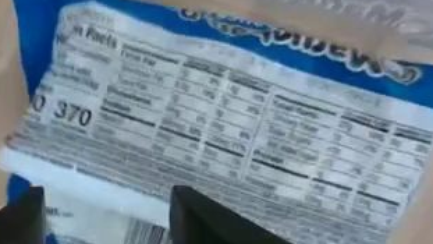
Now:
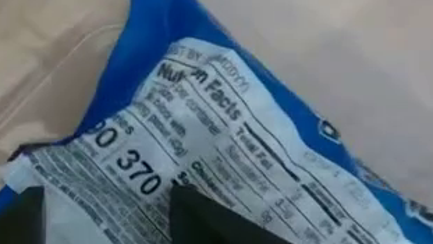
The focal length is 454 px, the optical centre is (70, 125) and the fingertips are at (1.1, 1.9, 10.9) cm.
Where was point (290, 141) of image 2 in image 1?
[160, 39]
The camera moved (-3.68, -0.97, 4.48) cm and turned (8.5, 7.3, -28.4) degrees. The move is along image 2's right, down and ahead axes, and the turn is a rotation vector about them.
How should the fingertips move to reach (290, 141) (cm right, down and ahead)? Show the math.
In image 1: (160, 39)
Lens distortion: small
Corrected for the turn = (160, 39) rotated by (-8.5, -7.3, 28.4) degrees = (115, 143)
Shift in x = 115 - 290 = -175 px
Pixels from centre = 115 - 70 = 45 px
Depth = (focal length * move right - pixels from centre * move ahead) / shift = (454 * (-3.68) - 45 * 4.48) / (-175) = (-1670.72 - 201.6) / (-175) = -1872.32 / (-175) = 10.7 cm
Right of the camera = (x - centre x) * depth / focal length = (290 - 70) * 10.7 / 454 = 5.2 cm
Down from the camera = (y - centre y) * depth / focal length = (141 - 125) * 10.7 / 454 = 0.4 cm
From the fingertips = (right, down, depth) - fingertips = (5.2, 0.4, 10.7) - (1.1, 1.9, 10.9) = (4.1, -1.5, -0.2) cm
If I closed now, would that point be between the fingertips? maybe
